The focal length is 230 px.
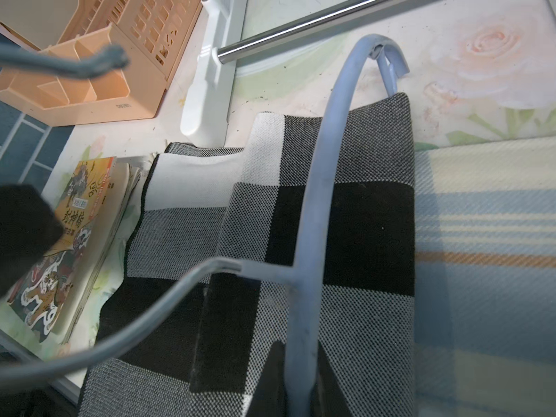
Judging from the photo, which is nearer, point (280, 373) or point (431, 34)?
point (280, 373)

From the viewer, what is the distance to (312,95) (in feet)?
0.928

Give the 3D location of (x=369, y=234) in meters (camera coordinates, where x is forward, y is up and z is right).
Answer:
(0.165, -0.018, 0.066)

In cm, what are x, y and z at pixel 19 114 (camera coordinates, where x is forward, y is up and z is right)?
(48.4, 16.6, -49.2)

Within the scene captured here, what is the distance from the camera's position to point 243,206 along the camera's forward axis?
0.230 m

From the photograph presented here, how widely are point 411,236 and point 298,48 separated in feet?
0.926

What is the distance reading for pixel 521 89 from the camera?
19.2 cm

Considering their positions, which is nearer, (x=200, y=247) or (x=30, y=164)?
(x=200, y=247)

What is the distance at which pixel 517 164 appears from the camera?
0.154 metres

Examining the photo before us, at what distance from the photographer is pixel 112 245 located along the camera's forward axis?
1.076 ft

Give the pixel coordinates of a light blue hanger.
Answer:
(315, 216)

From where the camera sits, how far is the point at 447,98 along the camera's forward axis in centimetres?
21.5

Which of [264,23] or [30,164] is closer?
[264,23]

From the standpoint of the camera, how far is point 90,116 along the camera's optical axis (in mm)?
439

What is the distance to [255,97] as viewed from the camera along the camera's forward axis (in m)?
0.318

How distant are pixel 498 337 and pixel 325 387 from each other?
131 mm

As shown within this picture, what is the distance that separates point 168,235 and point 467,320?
26.9 cm

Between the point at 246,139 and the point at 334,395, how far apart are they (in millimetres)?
269
